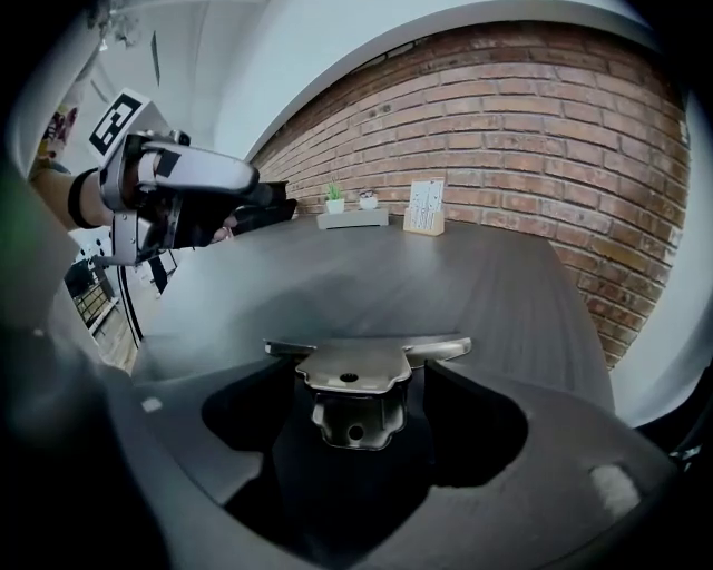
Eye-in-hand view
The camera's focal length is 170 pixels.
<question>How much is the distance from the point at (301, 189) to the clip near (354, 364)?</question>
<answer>Roughly 125.1 cm in a straight line.</answer>
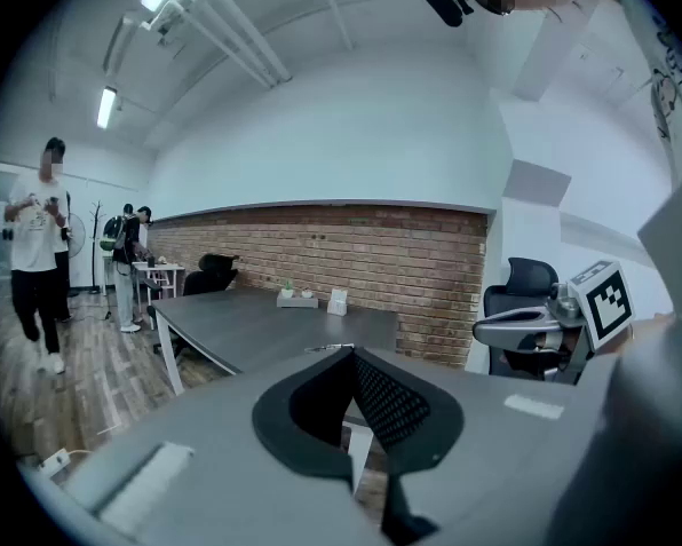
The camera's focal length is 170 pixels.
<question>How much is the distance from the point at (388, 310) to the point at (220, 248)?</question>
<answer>Roughly 166.2 cm in a straight line.</answer>
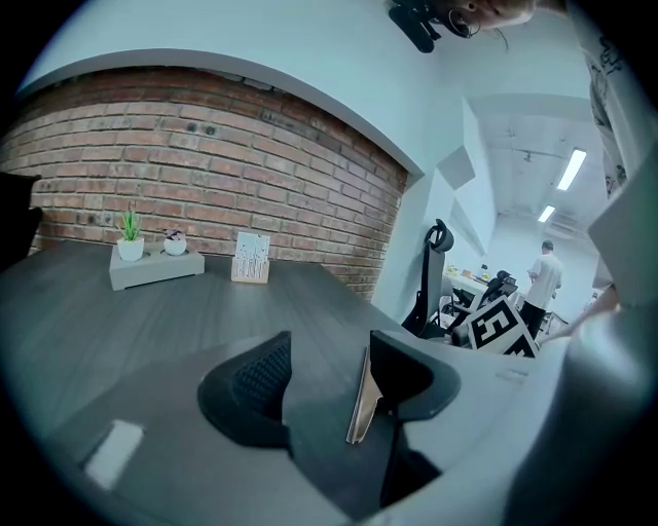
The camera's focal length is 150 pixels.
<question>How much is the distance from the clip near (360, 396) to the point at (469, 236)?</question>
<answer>Roughly 313.4 cm in a straight line.</answer>
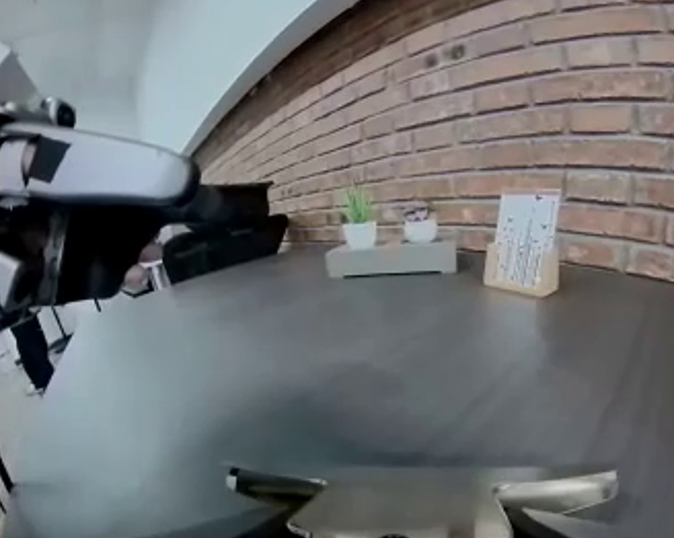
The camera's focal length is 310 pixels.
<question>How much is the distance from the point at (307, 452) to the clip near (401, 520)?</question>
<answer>Roughly 12.7 cm in a straight line.</answer>
